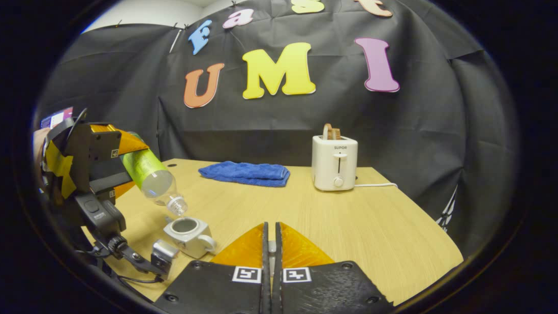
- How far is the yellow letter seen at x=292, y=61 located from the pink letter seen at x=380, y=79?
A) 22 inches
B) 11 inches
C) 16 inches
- C
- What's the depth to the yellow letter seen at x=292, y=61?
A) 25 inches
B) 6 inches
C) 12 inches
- A
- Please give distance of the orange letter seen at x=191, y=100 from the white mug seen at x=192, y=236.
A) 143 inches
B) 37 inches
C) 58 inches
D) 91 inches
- B
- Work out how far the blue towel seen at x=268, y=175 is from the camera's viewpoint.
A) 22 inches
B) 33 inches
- A
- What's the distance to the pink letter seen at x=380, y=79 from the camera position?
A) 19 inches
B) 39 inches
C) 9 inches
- A
